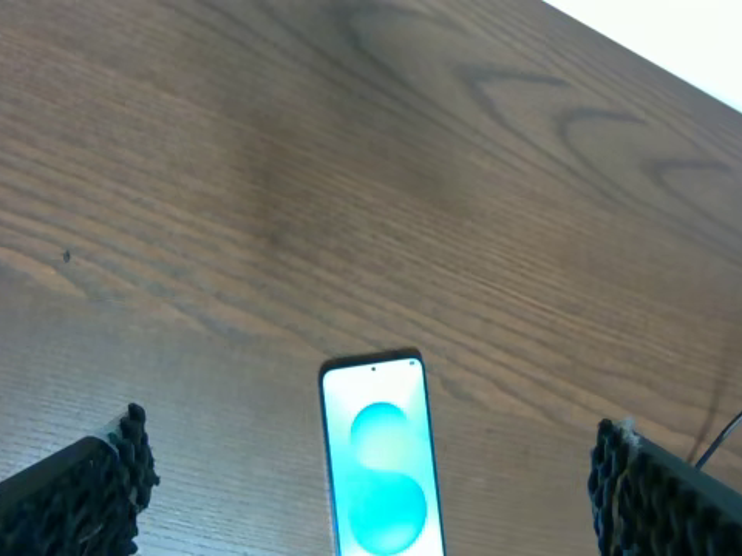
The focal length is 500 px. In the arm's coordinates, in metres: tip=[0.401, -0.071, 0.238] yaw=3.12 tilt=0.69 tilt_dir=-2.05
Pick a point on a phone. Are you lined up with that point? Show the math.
Phone: pixel (374, 385)
Going straight down, the gripper lands at: (242, 383)
Error right in the image: about 0.086 m
Error up in the image: about -0.001 m
Image right, in the arm's axes = (cos(yaw), sin(yaw)) = (cos(3.12), sin(3.12)) = (-1.000, 0.022)
Image up, in the arm's axes = (-sin(yaw), cos(yaw)) = (-0.022, -1.000)
Move = error right * image right + error up * image up = 0.086 * (-1.000, 0.022) + (-0.001) * (-0.022, -1.000) = (-0.086, 0.003) m
New position = tip + move = (0.401, -0.071) + (-0.086, 0.003) = (0.315, -0.068) m
Distance to move = sqrt((-0.086)^2 + 0.003^2) = 0.086 m
Lined up (within 0.02 m)? 0.086 >= 0.02, so no
